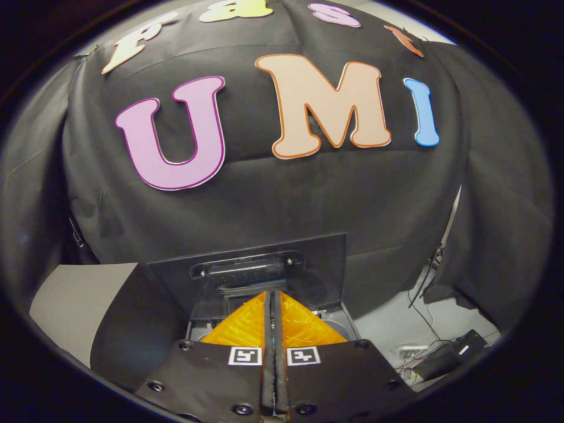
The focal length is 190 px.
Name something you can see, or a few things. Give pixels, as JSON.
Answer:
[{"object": "small black box", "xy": [446, 355]}]

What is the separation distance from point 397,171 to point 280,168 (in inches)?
13.41

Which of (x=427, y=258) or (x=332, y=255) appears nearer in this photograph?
(x=332, y=255)

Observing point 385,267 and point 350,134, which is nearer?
point 350,134

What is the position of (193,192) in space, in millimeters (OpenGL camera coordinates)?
(-218, 54, -441)

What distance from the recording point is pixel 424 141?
43.1 centimetres

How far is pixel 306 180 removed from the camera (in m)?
0.458

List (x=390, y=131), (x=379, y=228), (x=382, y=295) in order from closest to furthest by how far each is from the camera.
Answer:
(x=390, y=131) < (x=379, y=228) < (x=382, y=295)

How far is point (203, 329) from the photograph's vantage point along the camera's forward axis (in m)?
0.335

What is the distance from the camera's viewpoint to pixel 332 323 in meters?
0.329

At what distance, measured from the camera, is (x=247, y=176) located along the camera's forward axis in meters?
0.436

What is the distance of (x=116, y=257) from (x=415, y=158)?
1063mm

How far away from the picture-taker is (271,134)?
1.260ft

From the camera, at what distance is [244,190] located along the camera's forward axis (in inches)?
17.79

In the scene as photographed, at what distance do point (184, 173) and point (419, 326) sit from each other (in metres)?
1.466

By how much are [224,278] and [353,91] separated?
518 mm

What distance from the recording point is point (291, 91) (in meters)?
0.331

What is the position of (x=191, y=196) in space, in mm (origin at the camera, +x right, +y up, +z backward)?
(-225, 45, -444)
